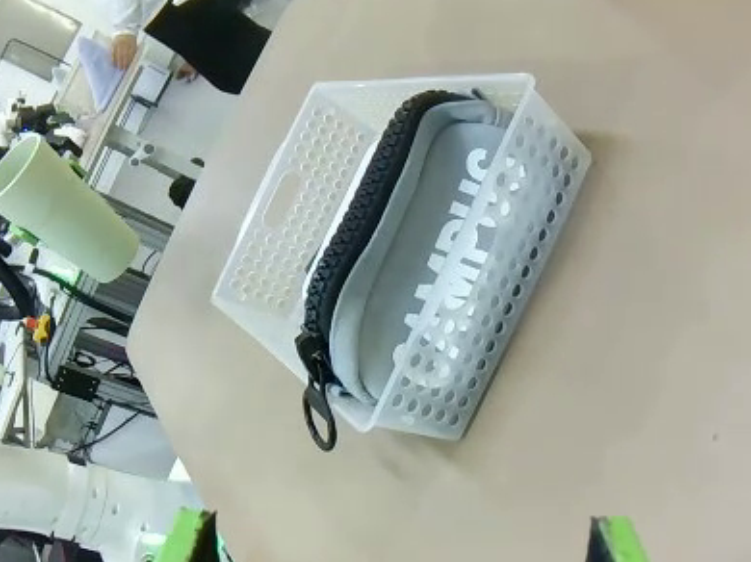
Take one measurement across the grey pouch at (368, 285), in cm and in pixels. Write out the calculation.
Actual size ≈ 21.6 cm
Edges: (306, 419), (458, 95)
Apparent size = √((458 - 306)² + (419 - 95)²) = 358 px
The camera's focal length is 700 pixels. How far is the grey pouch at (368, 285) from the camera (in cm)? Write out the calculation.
Depth = focal length × actual size / apparent size = 700 × 21.6 / 358 = 42.2 cm
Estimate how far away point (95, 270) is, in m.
0.716
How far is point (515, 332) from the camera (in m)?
0.404
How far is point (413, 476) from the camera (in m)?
0.430
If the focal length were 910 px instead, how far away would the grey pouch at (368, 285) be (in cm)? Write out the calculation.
Depth = focal length × actual size / apparent size = 910 × 21.6 / 358 = 54.9 cm
